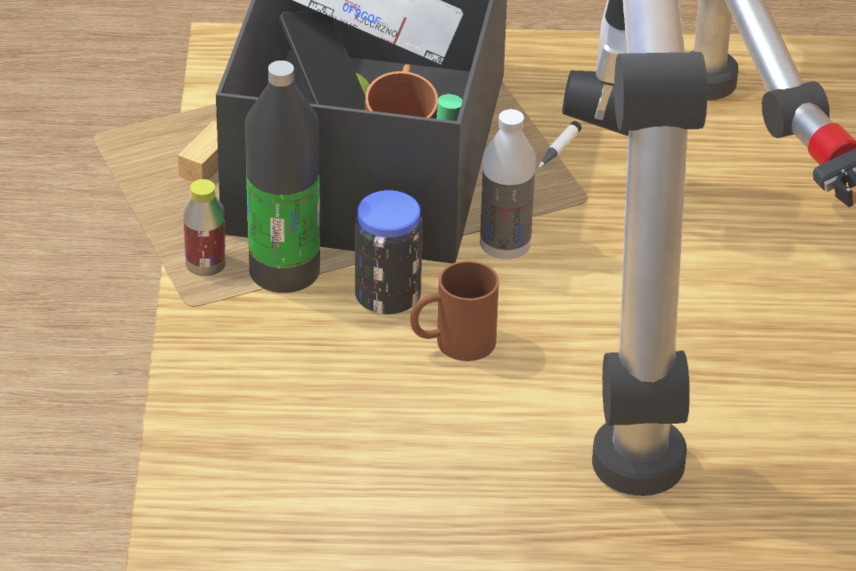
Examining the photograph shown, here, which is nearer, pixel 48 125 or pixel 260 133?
pixel 260 133

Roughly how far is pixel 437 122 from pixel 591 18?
5.600ft

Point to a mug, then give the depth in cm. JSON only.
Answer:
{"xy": [463, 311], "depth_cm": 342.5}

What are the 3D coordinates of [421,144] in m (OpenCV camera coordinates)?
(-0.008, -0.171, 3.495)

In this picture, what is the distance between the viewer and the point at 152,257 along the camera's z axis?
15.140ft

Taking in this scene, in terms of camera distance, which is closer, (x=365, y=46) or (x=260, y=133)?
(x=260, y=133)

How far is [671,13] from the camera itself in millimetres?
3190

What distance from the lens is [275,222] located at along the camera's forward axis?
348.9cm

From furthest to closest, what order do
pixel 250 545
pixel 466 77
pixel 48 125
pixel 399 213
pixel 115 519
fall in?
pixel 48 125 > pixel 115 519 > pixel 466 77 > pixel 399 213 > pixel 250 545

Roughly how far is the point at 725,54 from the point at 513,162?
1.530ft

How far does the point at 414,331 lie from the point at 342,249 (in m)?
0.214

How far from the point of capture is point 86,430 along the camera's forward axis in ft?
14.146

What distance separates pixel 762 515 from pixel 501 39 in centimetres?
84.0

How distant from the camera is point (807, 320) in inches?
139.49

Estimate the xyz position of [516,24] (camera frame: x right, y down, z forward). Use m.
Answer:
(0.157, -0.461, 5.112)

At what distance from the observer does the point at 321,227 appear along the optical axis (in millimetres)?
3608

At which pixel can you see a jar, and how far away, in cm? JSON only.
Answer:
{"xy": [388, 252], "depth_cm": 346.5}

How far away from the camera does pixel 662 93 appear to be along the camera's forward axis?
3.047 metres

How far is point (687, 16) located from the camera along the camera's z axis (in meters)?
5.140
